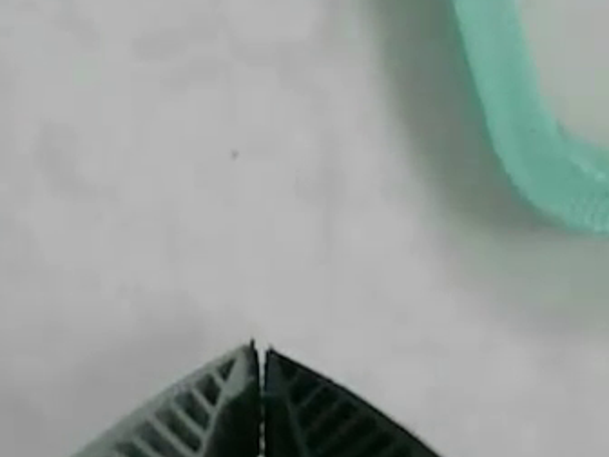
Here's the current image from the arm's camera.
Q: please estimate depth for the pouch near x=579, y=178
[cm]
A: 15.5 cm, roughly.
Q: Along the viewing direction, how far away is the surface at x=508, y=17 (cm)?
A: Roughly 16.0 cm.
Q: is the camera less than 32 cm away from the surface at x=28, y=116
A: Yes
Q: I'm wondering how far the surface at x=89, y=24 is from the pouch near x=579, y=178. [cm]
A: About 10.8 cm.
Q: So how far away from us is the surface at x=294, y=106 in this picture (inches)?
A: About 6.7 in from the camera.
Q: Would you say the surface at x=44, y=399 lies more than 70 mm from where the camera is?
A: Yes
